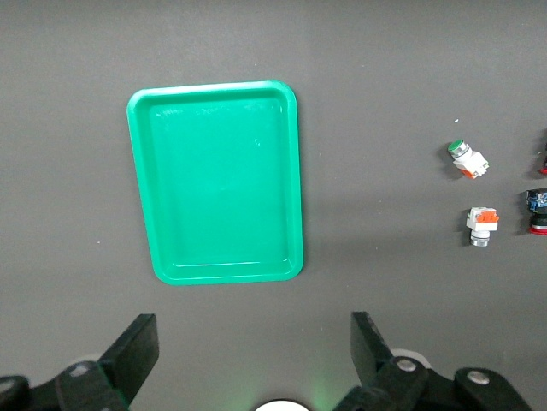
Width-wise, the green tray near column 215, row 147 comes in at 26.3 centimeters.
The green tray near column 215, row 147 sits 55.1 centimeters from the camera.
